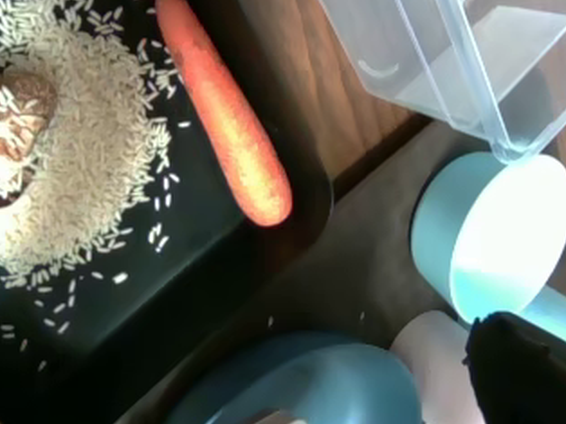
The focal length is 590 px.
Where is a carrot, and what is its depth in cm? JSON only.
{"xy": [242, 147], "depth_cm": 28.7}
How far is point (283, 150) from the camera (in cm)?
29.7
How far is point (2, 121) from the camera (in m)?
0.229
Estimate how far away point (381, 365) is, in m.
0.375
